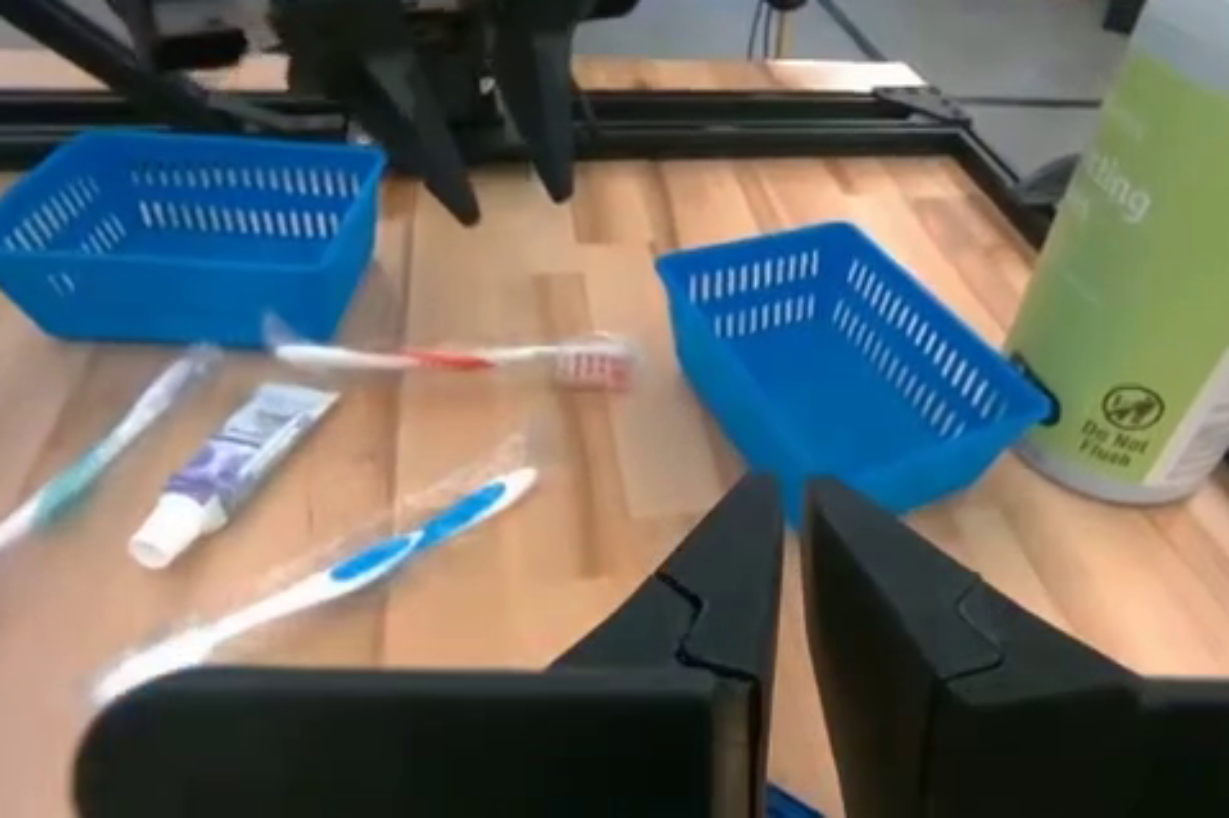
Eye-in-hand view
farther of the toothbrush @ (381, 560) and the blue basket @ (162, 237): the blue basket
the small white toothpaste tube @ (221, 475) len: 9.6 centimetres
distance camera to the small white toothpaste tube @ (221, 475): 31.5 centimetres
